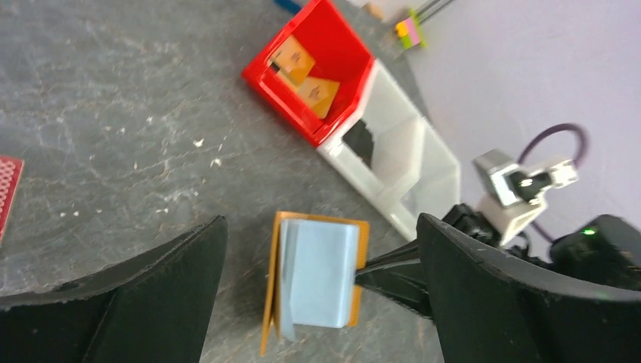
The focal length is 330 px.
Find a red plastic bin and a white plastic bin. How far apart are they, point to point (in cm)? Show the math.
Red plastic bin: pixel (323, 33), depth ≈ 46.5 cm
White plastic bin: pixel (408, 184), depth ≈ 43.7 cm
Gap across the image ≈ 24.3 cm
Depth gap = 46.5 − 43.7 = 2.8 cm
Distance = √(gap across the image² + depth gap²) = √(24.3² + 2.8²) = 24.5 cm
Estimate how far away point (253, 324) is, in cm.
28.9
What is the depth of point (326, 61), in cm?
49.3
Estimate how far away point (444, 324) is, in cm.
11.7
